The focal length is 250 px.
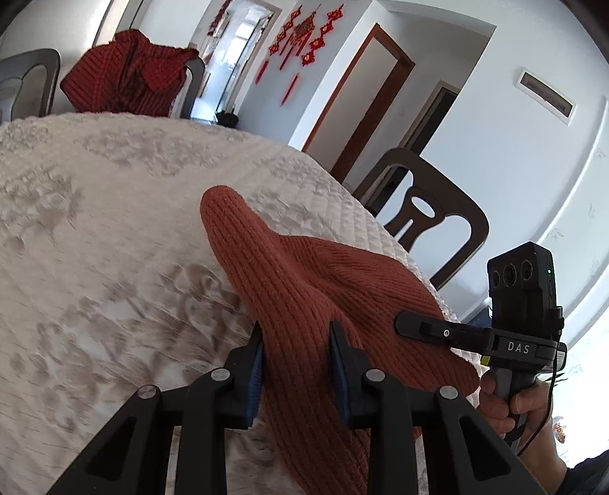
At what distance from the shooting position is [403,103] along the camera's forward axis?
91.40 inches

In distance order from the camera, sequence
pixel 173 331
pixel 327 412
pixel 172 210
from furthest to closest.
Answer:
pixel 172 210
pixel 173 331
pixel 327 412

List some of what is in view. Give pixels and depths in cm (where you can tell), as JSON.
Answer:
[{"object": "rust-orange knit garment", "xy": [300, 275]}, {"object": "dark red knit", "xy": [127, 74]}, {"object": "dark brown chair", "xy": [433, 219], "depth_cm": 59.2}]

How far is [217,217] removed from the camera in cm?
14.8

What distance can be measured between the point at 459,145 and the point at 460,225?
48.1 cm

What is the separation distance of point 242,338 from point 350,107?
9.079ft

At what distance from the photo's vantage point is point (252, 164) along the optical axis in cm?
42.3

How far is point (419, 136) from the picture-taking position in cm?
233.5

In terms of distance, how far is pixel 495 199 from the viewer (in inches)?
40.75

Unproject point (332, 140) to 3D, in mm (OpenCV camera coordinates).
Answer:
(315, -1202, 2587)

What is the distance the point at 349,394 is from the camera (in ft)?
0.234

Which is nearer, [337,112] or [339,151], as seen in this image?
[337,112]

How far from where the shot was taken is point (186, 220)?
9.48 inches

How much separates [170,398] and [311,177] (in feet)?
1.610

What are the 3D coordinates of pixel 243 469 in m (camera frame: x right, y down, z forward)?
(-0.033, 0.123, 0.094)

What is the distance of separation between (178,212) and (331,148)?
2.721 metres

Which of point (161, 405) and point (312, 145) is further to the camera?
point (312, 145)

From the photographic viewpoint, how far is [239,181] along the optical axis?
347 millimetres
